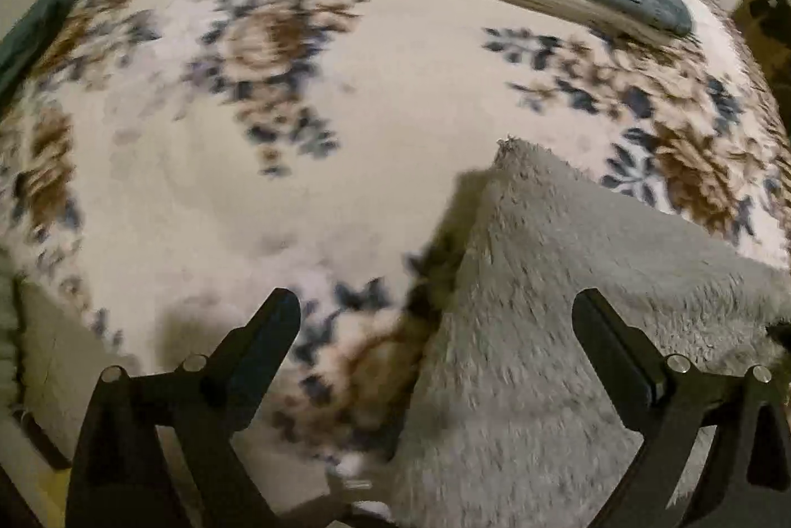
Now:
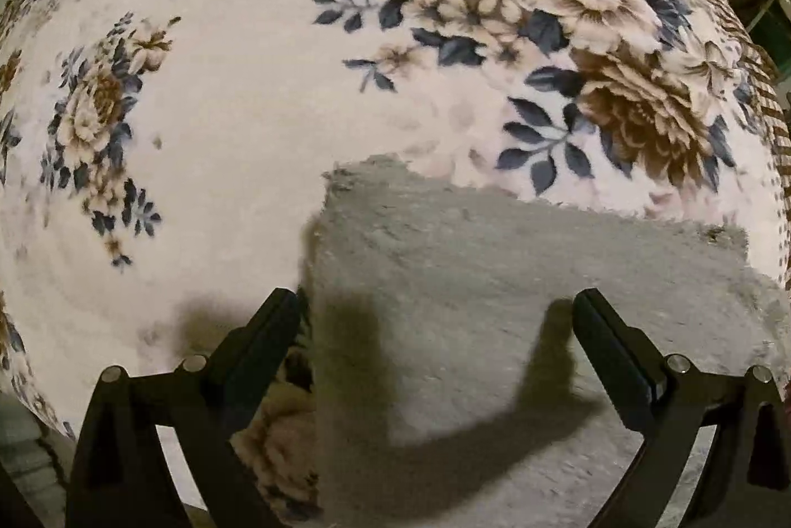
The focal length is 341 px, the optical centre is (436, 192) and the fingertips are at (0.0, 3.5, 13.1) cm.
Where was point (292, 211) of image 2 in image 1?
[457, 171]
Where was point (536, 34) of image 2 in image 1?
[632, 103]
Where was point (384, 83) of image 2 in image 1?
[533, 106]
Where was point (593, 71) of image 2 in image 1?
[665, 140]
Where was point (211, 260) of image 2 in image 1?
[379, 191]
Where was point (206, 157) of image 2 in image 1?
[392, 114]
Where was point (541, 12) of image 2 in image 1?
[637, 88]
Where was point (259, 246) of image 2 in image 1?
[425, 188]
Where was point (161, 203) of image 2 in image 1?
[342, 135]
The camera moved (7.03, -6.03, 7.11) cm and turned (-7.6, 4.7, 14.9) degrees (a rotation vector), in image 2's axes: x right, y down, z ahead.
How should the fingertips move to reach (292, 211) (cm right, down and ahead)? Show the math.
In image 1: (457, 171)
Lens distortion: too large to triangulate
Depth ≈ 18.5 cm
Right of the camera ≈ -8.3 cm
Down from the camera ≈ 1.1 cm
From the fingertips = (right, down, depth) - fingertips = (-8.3, 1.1, 18.5) - (0.0, 3.5, 13.1) = (-8.3, -2.4, 5.4) cm
Between the fingers? no
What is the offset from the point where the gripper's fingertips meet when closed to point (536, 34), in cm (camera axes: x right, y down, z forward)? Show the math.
In image 1: (632, 103)
Lens distortion: too large to triangulate
Depth ≈ 23.9 cm
Right of the camera ≈ 7.8 cm
Down from the camera ≈ -12.4 cm
From the fingertips = (right, down, depth) - fingertips = (7.8, -12.4, 23.9) - (0.0, 3.5, 13.1) = (7.8, -15.9, 10.8) cm
Between the fingers? no
